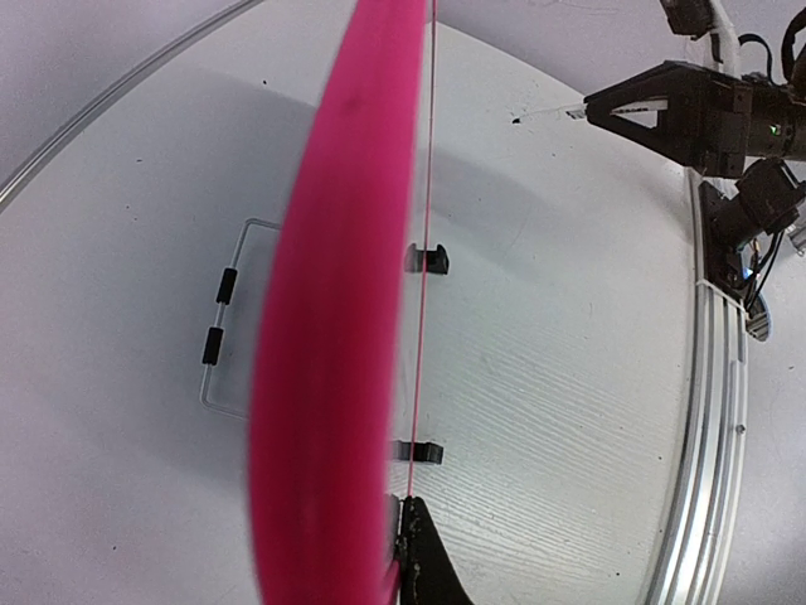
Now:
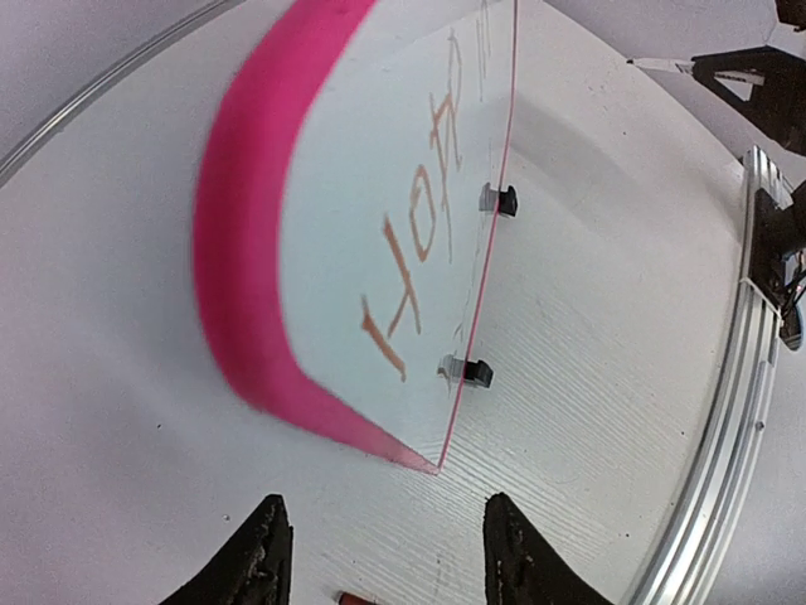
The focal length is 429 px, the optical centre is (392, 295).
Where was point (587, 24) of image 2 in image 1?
[501, 46]
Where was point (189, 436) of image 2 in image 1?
[145, 555]
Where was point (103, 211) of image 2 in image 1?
[26, 328]
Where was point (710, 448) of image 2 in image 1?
[692, 465]
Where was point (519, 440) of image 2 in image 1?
[484, 508]
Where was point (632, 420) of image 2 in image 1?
[603, 459]
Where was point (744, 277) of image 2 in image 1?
[701, 279]
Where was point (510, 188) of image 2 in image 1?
[439, 247]
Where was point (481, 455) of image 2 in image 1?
[446, 531]
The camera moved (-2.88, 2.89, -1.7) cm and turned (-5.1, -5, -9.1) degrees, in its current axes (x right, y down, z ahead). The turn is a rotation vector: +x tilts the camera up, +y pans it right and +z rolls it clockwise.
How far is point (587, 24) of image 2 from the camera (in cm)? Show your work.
Match in image 1: (501, 46)
Lens distortion: too large to triangulate
Estimated depth ≈ 55.2 cm
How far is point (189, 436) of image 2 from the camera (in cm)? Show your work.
Match in image 1: (145, 555)
Lens distortion: too large to triangulate
Estimated depth ≈ 26.5 cm
